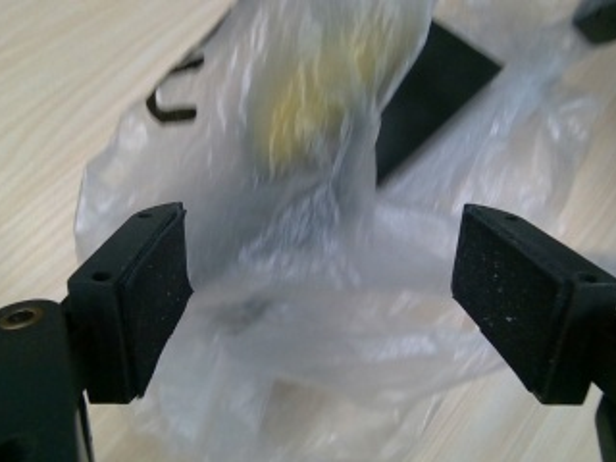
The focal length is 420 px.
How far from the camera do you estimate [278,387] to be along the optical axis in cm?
20.2

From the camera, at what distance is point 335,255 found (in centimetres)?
22.3

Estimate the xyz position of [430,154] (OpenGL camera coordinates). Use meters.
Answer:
(0.073, 0.046, -0.254)

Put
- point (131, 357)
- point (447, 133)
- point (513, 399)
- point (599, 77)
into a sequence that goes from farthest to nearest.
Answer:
point (599, 77), point (447, 133), point (513, 399), point (131, 357)

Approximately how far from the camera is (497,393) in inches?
8.30

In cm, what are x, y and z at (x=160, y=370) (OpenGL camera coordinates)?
(-7.2, -6.8, -20.1)

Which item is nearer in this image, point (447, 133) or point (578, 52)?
point (447, 133)

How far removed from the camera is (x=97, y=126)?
250 millimetres

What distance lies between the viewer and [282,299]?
21.7 centimetres

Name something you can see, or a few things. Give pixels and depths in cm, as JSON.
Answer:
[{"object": "bag", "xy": [318, 289], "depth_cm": 22.0}]

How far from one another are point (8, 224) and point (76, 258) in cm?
4.5

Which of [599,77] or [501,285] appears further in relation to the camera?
[599,77]

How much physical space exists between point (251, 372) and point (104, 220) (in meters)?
0.12

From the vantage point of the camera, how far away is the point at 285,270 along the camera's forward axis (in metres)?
0.22

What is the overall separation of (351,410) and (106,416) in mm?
116

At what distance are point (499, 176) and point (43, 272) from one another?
265 mm

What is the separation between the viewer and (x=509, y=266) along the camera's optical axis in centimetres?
8.7

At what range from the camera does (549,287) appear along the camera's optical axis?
75 mm
